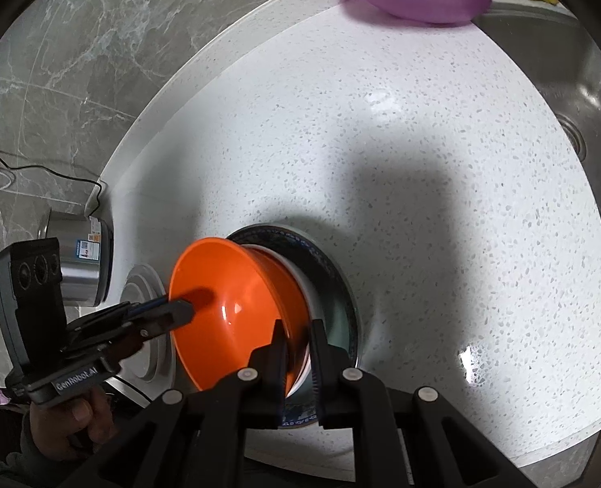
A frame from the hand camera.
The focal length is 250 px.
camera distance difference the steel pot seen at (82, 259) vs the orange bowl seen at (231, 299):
24.0 cm
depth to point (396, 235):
17.1 cm
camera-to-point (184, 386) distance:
26.3 cm
